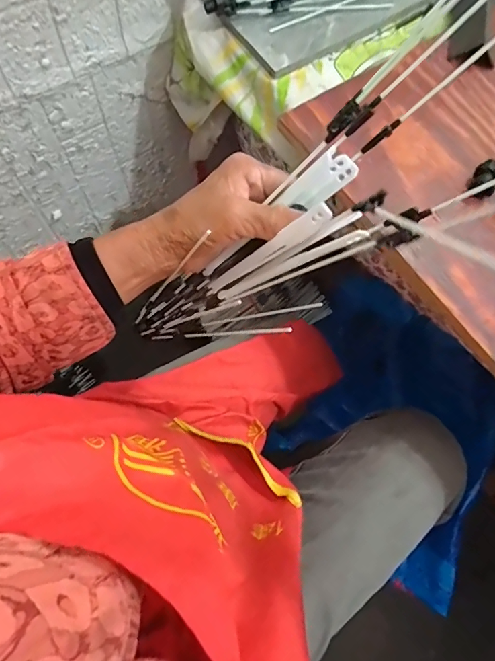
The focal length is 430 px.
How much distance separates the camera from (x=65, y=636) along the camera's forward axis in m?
0.135

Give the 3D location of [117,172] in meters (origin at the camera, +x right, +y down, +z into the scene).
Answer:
(-0.227, -0.276, 0.747)

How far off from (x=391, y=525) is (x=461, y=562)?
79.4 cm

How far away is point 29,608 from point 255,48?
1.811 ft

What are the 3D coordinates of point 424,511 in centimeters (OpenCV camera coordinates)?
(18.7, 19.1, 46.0)

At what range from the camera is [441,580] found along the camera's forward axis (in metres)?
0.928

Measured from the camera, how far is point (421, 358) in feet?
3.591

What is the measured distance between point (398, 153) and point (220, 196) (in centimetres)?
26.0

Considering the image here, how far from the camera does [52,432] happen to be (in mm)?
231

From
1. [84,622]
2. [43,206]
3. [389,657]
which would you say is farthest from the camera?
[389,657]

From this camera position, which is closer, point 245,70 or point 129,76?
point 245,70

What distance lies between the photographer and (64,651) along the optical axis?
0.134 meters

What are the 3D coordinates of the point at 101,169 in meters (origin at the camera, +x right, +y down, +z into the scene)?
(-0.245, -0.271, 0.717)

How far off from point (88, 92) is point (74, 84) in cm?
2.5

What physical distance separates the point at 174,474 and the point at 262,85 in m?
0.461

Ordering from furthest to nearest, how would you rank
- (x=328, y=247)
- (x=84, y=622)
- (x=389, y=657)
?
(x=389, y=657)
(x=328, y=247)
(x=84, y=622)

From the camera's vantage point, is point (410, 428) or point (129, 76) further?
point (129, 76)

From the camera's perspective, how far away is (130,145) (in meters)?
0.713

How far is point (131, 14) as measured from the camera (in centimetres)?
53.2

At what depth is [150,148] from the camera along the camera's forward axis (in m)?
0.743

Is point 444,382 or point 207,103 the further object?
point 444,382

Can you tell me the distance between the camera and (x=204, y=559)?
19.7 cm

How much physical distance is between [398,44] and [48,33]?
1.371 feet
